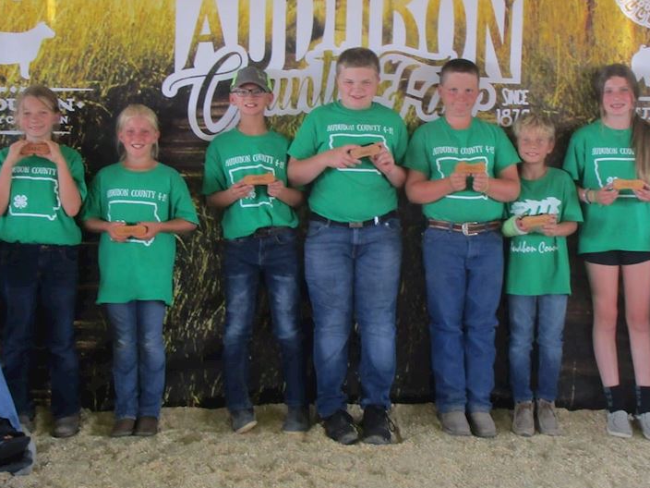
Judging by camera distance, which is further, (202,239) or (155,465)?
(202,239)

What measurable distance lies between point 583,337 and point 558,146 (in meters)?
1.02

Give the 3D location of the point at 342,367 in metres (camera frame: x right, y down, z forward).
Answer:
(0.08, 0.60, 4.80)

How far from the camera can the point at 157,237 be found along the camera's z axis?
4.62 m

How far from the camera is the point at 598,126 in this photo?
4873 mm

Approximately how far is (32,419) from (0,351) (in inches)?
14.9

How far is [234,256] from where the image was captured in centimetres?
472

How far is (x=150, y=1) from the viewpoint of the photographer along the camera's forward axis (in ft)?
16.4

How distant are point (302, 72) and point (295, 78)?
45 mm

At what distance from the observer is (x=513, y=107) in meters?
5.11

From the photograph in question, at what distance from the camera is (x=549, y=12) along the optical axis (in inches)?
200

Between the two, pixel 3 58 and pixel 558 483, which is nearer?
pixel 558 483

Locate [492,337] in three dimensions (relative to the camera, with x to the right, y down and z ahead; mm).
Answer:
(816, 453, 4796)

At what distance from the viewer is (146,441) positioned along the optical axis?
182 inches

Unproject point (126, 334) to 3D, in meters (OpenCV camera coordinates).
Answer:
(-0.95, 0.43, 4.64)

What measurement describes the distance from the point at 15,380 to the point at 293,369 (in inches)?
53.2

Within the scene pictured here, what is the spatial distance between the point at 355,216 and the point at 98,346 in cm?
159

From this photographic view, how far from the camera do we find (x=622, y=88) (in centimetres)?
478

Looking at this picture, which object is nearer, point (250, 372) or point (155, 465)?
point (155, 465)

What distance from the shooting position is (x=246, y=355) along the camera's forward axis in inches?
190

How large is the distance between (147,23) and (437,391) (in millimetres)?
2400
